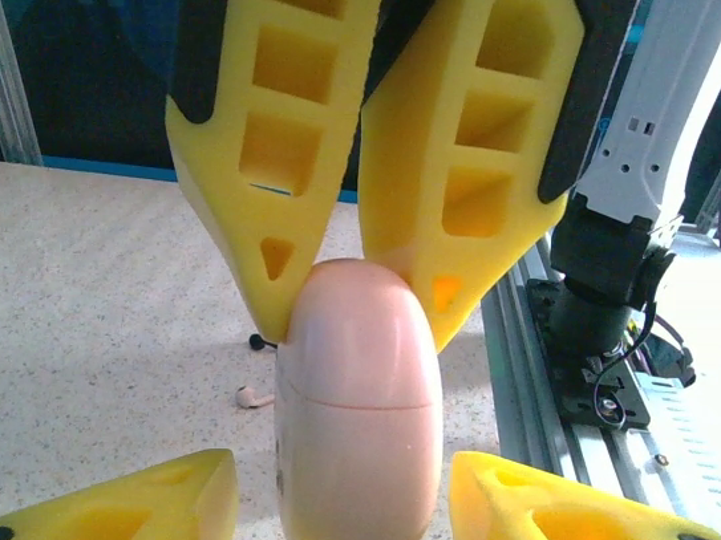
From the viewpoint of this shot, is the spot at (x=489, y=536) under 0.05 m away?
no
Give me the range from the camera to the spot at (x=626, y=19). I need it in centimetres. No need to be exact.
8 cm
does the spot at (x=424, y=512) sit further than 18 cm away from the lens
no
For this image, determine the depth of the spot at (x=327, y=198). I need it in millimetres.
75 mm
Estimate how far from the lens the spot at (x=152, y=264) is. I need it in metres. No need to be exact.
0.55 m
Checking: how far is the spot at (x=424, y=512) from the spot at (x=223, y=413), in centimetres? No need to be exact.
34 cm
